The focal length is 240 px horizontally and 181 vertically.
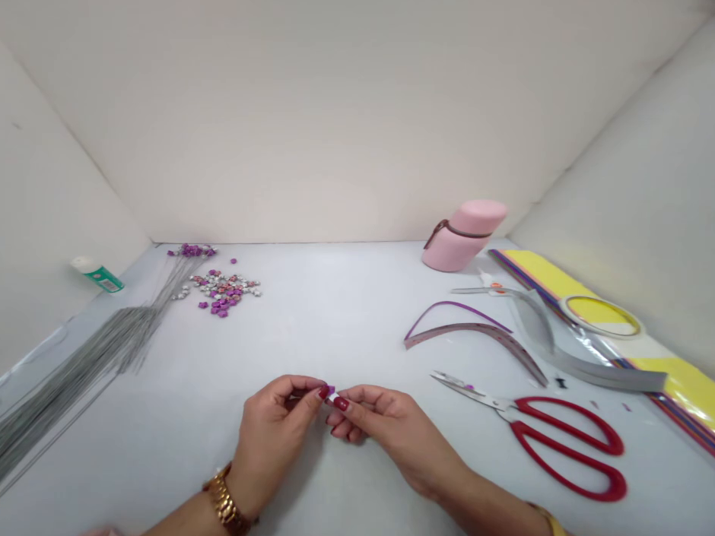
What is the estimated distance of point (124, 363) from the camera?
0.24 metres

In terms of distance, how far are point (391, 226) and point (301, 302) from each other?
0.35 m

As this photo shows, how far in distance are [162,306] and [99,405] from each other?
0.567ft

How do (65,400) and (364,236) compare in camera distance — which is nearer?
(65,400)

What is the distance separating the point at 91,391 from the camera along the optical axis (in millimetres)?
215

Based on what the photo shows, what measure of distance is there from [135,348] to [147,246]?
1.008 ft

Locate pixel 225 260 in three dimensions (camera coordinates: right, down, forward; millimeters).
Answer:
(-268, -21, 433)

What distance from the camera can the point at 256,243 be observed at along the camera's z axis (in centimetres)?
49.7

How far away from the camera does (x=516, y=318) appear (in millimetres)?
443

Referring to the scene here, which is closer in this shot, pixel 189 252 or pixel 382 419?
pixel 382 419

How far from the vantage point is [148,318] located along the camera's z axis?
0.30m

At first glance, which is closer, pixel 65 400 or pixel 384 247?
pixel 65 400

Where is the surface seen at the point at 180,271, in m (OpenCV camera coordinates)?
(-0.333, 0.010, 0.380)

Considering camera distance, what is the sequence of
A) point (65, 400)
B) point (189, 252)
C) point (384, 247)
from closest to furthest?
point (65, 400), point (189, 252), point (384, 247)

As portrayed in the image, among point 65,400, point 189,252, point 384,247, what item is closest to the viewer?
point 65,400

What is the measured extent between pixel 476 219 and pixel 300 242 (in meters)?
0.33

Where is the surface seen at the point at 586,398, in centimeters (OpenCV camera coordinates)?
(26.1, 20.6, 36.7)

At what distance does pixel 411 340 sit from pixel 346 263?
0.727 feet

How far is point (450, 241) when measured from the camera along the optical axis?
1.525ft

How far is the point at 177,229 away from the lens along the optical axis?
1.484 ft

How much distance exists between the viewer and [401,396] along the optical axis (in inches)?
9.92

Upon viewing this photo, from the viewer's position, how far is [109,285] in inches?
11.64

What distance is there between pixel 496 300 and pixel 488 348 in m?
0.12
